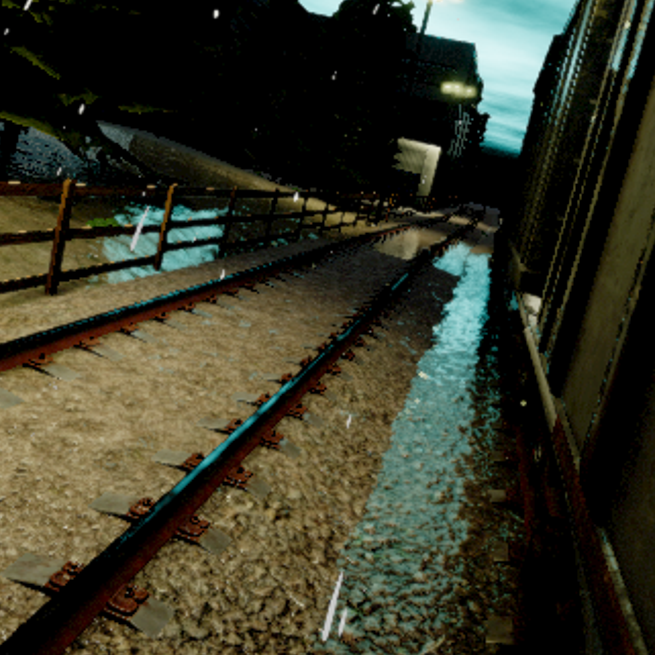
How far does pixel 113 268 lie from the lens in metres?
9.28

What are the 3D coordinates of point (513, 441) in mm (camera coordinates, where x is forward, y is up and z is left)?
(6486, -1060, -1798)

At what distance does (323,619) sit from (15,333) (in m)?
4.11

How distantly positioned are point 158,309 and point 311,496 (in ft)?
12.3

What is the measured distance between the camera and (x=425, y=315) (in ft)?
38.4

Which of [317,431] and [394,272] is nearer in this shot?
[317,431]

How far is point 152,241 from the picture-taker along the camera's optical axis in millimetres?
11220

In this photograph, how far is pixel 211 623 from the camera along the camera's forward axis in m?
3.32

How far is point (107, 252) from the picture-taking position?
998 cm

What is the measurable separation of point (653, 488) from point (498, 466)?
4504 mm

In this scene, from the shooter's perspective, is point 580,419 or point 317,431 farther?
point 317,431

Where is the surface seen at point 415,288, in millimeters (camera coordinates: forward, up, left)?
(13717, 891, -1846)

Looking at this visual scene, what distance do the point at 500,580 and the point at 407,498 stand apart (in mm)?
992

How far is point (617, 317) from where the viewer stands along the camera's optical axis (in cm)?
221

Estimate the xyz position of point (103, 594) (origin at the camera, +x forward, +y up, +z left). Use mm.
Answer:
(3181, -1193, 1025)

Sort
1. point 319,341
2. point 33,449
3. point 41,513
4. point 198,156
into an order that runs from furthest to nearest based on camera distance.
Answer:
point 198,156 > point 319,341 > point 33,449 > point 41,513

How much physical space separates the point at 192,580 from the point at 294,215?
46.6 feet

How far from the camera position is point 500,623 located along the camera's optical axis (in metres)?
3.75

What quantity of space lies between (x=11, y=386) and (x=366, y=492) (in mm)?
2812

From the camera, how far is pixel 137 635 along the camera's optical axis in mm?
3087

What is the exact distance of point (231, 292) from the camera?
943cm

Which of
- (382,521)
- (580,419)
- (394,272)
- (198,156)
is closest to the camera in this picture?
(580,419)

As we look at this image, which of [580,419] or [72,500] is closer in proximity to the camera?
[580,419]
